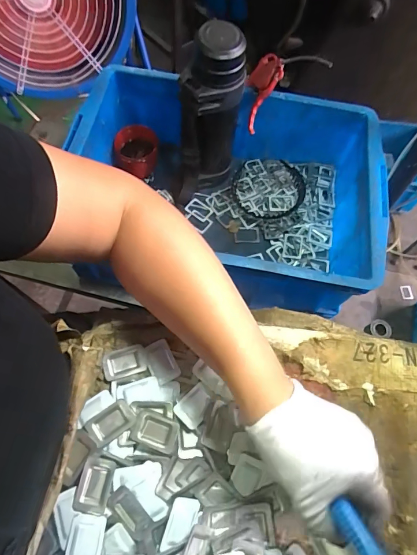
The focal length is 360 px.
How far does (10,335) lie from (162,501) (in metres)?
0.182

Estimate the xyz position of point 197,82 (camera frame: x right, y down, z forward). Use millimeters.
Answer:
(-15, -278, 516)

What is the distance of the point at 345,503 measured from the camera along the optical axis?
254mm

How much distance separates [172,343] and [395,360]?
215 mm

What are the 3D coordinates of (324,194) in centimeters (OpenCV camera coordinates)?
(23.2, -16.6, 72.3)

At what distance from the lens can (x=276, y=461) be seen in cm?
25.6

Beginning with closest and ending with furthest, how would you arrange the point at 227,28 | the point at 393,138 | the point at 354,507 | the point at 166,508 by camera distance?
the point at 354,507 → the point at 166,508 → the point at 227,28 → the point at 393,138

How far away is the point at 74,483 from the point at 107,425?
5.1 cm

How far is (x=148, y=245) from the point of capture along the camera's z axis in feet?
0.953

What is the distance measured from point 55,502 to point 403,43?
1535mm

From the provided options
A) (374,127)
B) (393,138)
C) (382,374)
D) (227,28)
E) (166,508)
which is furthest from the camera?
(393,138)

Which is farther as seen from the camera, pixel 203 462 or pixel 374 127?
pixel 374 127

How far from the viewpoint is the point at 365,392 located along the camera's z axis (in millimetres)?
343

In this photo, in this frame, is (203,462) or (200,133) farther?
(200,133)

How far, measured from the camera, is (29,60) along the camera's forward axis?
875 mm

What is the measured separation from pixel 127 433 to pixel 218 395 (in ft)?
0.286

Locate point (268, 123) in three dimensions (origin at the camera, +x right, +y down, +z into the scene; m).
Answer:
(0.112, -0.287, 0.675)

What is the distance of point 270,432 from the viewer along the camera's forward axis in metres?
0.256

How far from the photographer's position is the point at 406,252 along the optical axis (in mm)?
1307

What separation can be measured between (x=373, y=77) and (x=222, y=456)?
1527mm

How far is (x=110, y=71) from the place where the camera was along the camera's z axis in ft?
2.074

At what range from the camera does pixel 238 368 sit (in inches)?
10.87

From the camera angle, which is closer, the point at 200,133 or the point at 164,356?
the point at 164,356
